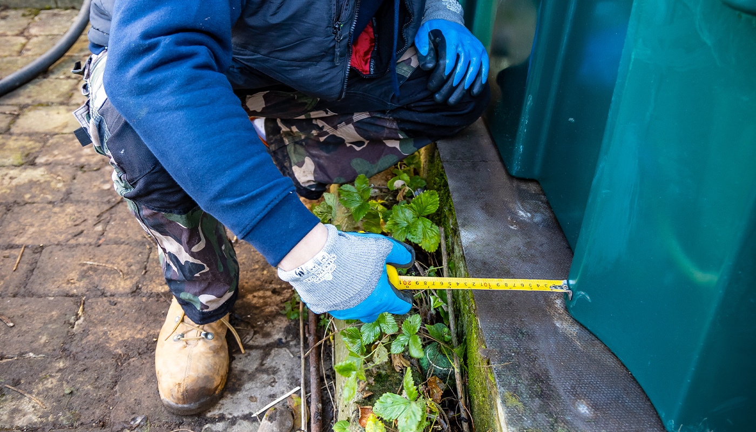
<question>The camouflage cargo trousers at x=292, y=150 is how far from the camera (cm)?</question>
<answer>128 cm</answer>
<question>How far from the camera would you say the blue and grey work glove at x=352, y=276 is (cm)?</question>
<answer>86 cm</answer>
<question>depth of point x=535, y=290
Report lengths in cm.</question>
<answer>96 cm</answer>
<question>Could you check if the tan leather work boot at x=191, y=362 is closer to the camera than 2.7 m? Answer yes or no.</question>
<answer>yes</answer>
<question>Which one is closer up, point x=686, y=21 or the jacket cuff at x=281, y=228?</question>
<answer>point x=686, y=21</answer>
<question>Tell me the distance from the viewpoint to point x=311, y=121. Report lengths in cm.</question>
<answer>124 cm</answer>
